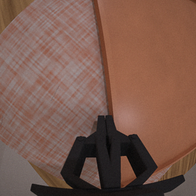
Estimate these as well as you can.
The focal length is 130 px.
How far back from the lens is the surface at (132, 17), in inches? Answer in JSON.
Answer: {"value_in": 4.8}
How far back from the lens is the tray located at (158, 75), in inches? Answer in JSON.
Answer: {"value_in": 5.7}
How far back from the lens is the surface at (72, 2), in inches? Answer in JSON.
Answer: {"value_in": 4.2}
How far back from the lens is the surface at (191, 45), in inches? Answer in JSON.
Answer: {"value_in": 6.2}
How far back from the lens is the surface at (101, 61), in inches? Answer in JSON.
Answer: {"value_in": 4.9}
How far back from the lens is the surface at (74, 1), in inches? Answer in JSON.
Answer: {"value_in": 4.2}
